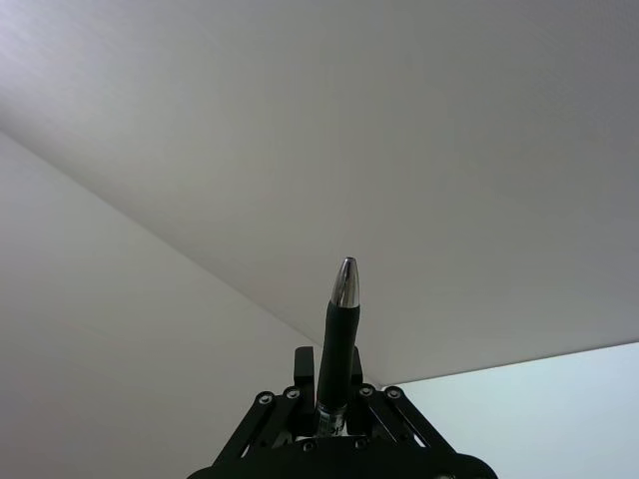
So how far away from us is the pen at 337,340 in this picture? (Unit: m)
0.137
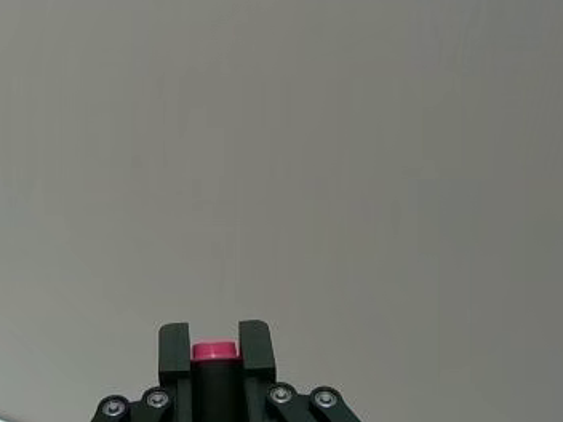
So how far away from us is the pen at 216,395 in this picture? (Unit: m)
0.144
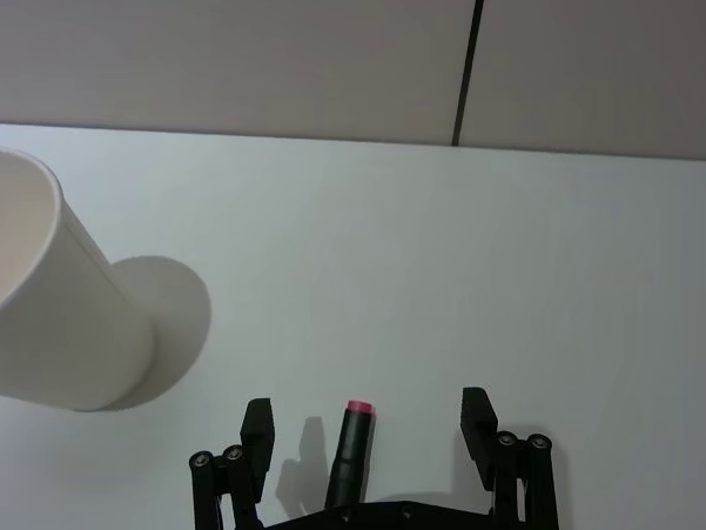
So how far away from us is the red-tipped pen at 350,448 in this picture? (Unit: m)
0.219
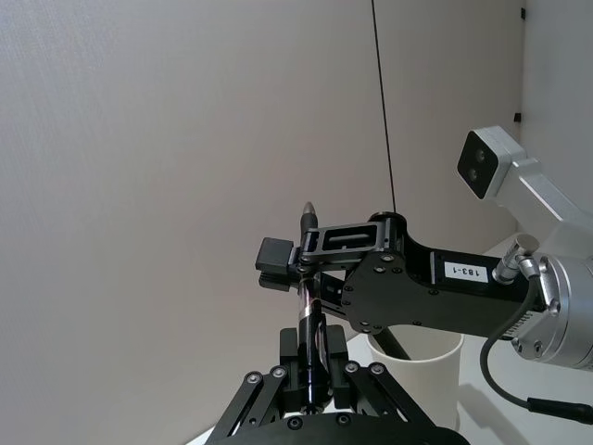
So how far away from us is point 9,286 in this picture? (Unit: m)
0.293
